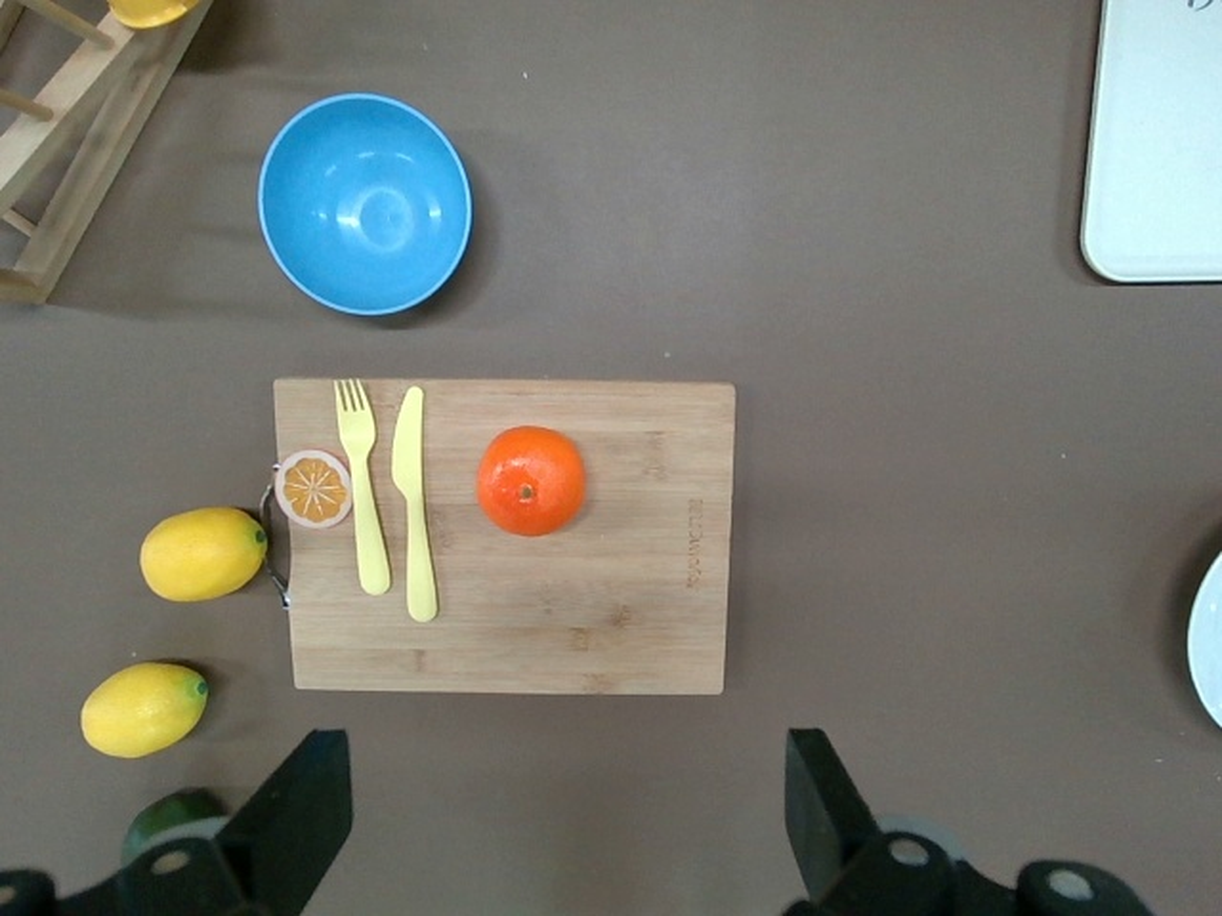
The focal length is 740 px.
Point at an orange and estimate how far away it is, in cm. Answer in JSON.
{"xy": [531, 472], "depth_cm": 47.9}
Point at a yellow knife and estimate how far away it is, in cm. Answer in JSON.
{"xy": [409, 430], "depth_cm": 52.7}
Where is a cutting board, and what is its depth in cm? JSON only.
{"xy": [604, 605], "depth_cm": 55.2}
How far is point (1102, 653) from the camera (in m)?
0.58
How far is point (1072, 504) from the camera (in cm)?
55.7
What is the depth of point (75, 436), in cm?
54.0
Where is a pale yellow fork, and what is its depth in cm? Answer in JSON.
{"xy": [358, 430], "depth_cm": 52.3}
